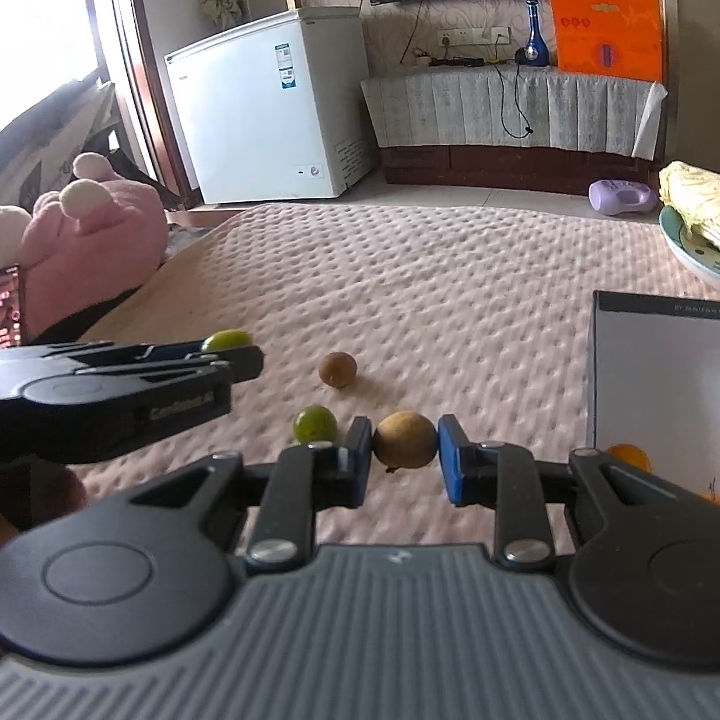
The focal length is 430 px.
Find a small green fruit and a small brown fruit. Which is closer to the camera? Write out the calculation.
Small green fruit: at (315, 424), depth ≈ 24.6 cm
Small brown fruit: at (338, 369), depth ≈ 28.9 cm
Comparison: 24.6 < 28.9
Closer to the camera: small green fruit
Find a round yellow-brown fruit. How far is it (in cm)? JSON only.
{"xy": [405, 439], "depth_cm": 12.8}
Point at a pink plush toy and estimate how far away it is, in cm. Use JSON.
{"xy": [98, 230], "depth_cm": 38.8}
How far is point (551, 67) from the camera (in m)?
1.45
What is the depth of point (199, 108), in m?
1.71
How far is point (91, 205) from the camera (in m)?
0.37
